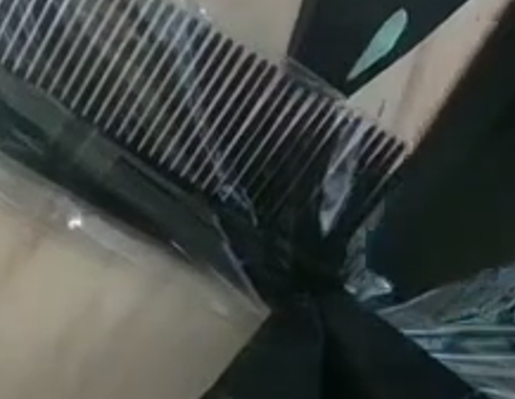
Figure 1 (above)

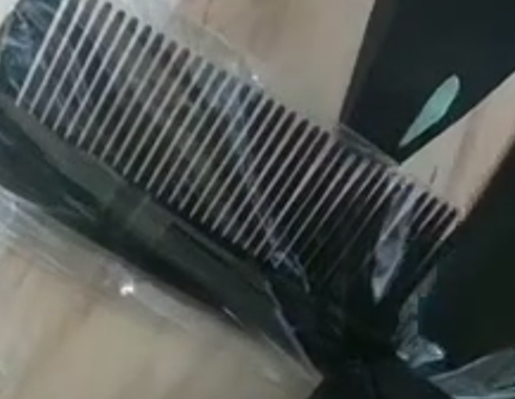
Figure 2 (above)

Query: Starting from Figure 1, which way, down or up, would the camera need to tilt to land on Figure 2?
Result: up
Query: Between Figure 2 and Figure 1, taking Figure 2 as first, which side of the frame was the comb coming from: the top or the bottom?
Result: the bottom
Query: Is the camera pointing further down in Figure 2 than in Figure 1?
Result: no
